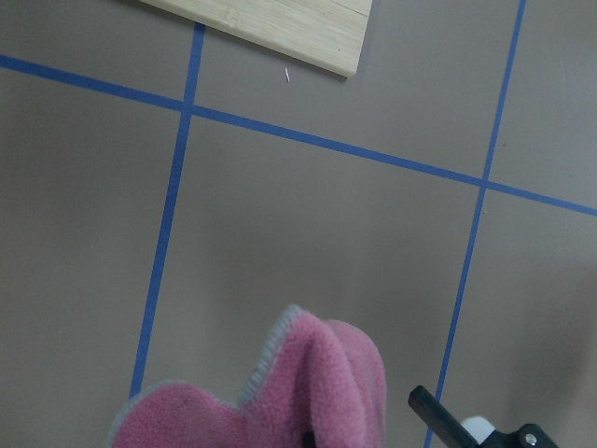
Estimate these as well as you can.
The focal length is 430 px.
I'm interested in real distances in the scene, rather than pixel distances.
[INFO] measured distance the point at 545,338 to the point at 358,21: 537 mm.
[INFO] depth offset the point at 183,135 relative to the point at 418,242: -123 mm.
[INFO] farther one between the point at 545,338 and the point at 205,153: The point at 545,338.
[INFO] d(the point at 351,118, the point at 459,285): 271 mm.
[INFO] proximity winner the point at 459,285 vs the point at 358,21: The point at 358,21.
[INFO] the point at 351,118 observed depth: 494 mm.
